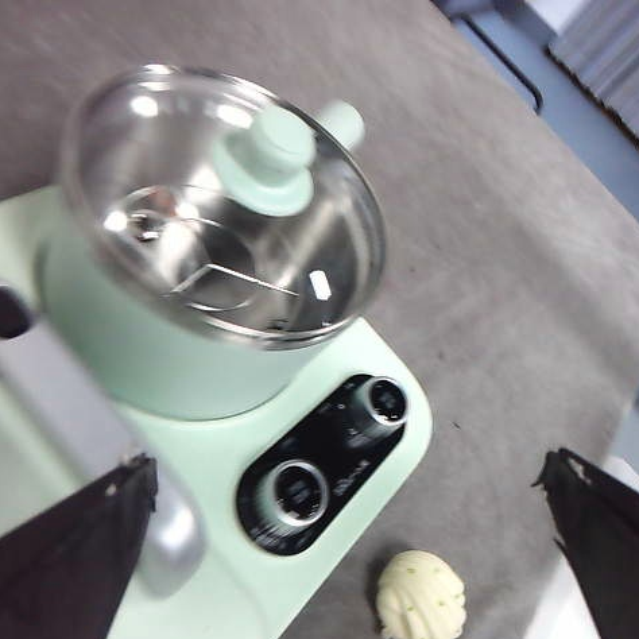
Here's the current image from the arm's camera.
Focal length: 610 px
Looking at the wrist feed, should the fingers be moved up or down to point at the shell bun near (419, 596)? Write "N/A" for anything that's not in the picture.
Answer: down
